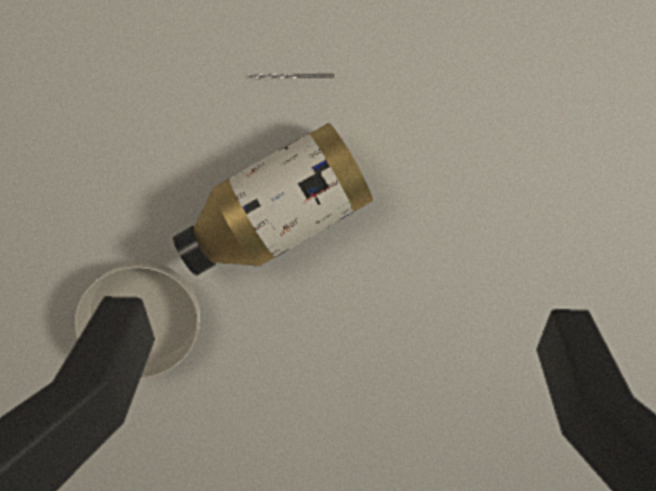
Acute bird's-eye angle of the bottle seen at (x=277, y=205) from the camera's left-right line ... 29 degrees
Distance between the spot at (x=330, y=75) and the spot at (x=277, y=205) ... 10.6 cm
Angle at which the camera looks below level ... 76 degrees
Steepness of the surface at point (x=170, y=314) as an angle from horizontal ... 0 degrees
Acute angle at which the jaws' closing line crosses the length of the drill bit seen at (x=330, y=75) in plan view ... 3 degrees
